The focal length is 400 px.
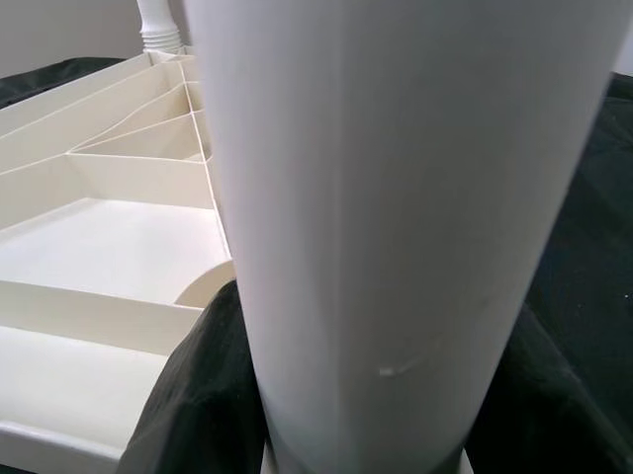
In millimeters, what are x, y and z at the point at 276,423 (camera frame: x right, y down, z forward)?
(-6, 30, 63)

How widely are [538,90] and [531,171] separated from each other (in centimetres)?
1.0

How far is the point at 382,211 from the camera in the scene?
0.053 meters

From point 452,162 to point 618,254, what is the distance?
0.216m

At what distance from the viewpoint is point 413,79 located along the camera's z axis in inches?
1.74

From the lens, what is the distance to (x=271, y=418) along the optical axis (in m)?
0.063

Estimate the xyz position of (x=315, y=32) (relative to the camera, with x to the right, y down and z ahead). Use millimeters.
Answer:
(0, -22, 44)

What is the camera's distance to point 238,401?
57 mm

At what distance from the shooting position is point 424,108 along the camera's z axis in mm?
46

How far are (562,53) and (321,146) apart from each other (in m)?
0.029

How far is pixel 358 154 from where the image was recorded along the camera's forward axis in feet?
0.162

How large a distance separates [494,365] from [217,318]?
0.143 ft

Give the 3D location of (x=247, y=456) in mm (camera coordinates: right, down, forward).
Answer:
(-10, 34, 60)

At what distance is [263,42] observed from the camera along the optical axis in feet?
0.154

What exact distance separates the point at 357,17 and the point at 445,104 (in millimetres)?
14

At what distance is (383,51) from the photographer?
0.142ft

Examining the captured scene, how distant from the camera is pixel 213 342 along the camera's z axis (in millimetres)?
61

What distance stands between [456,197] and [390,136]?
0.48 inches
